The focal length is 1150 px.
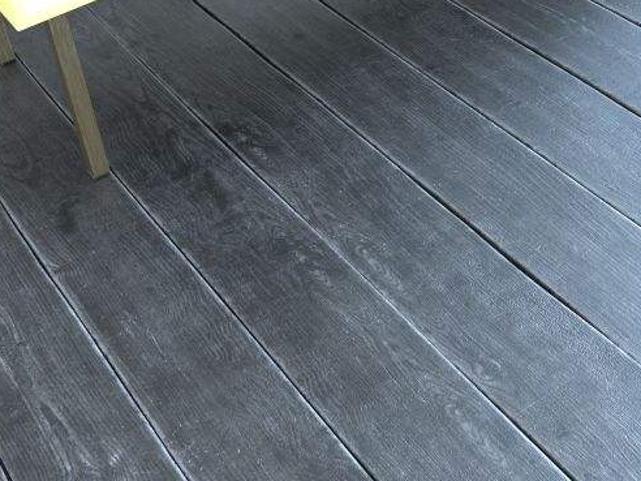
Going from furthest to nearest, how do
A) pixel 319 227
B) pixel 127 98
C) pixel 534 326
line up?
pixel 127 98
pixel 319 227
pixel 534 326

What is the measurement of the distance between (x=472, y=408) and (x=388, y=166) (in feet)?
1.53

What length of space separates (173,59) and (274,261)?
0.57 meters

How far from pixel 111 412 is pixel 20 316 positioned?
0.23m

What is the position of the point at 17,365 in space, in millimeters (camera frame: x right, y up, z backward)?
(-395, -162, -1496)

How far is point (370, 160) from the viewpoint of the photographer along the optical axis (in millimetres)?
1727

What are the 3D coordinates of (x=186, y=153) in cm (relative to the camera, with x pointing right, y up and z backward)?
(-21, 14, -179)

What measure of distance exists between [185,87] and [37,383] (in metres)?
0.65

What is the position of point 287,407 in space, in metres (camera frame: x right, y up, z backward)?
(-0.04, -0.20, -1.40)

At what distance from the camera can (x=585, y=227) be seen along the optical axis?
1578 mm

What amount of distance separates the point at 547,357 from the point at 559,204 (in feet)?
0.93

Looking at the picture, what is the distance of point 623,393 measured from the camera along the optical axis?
1.37 metres

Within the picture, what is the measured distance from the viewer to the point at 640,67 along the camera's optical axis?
6.02 ft

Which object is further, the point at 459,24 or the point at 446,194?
the point at 459,24

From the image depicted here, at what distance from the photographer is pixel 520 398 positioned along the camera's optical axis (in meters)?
1.38

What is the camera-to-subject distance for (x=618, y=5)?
6.46 feet

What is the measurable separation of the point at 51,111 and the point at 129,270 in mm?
447

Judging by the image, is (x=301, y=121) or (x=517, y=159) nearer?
(x=517, y=159)

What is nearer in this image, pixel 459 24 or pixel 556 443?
pixel 556 443

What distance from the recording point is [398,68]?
1.90 m

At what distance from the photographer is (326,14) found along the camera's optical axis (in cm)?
205

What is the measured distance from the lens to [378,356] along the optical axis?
144 cm

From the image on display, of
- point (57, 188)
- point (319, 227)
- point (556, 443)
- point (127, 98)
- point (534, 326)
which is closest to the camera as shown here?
point (556, 443)
